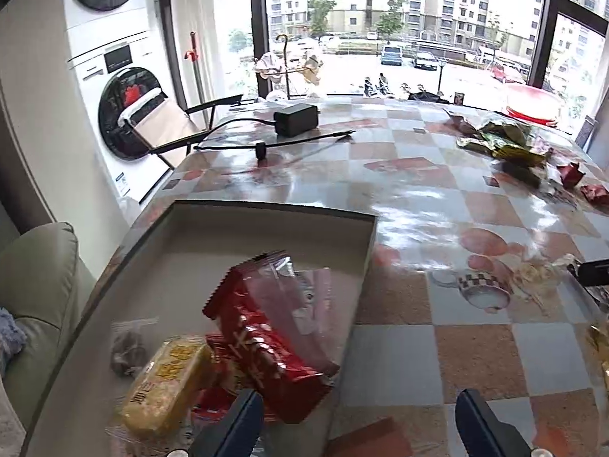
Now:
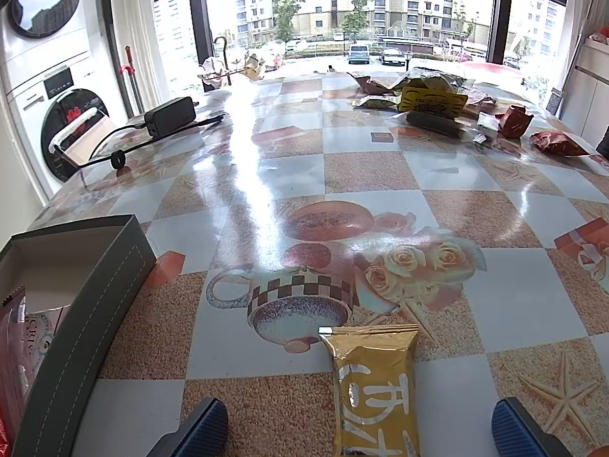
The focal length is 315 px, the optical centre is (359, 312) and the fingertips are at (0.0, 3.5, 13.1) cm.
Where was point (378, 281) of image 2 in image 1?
[519, 282]
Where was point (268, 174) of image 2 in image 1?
[429, 199]
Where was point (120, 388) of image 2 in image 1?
[384, 329]
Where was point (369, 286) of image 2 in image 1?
[516, 284]
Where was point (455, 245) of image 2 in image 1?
[550, 267]
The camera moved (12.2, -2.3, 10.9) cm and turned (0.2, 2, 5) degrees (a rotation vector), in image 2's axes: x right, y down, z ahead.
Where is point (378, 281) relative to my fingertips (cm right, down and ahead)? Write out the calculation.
Same point in image 1: (519, 282)
Lens distortion: too large to triangulate
Depth by eye ≈ 14.9 cm
Right of the camera = (x - centre x) · depth / focal length = (378 - 359) · 14.9 / 315 = 0.9 cm
Down from the camera = (y - centre y) · depth / focal length = (281 - 312) · 14.9 / 315 = -1.5 cm
Offset = (right, down, depth) - fingertips = (0.9, -1.5, 14.9) - (0.0, 3.5, 13.1) = (0.9, -5.0, 1.8) cm
Between the fingers? no
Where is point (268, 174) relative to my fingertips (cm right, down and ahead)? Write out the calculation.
Same point in image 1: (429, 199)
Lens distortion: too large to triangulate
Depth by eye ≈ 21.3 cm
Right of the camera ≈ -6.8 cm
Down from the camera ≈ -10.3 cm
Offset = (right, down, depth) - fingertips = (-6.8, -10.3, 21.3) - (0.0, 3.5, 13.1) = (-6.8, -13.8, 8.2) cm
Between the fingers? no
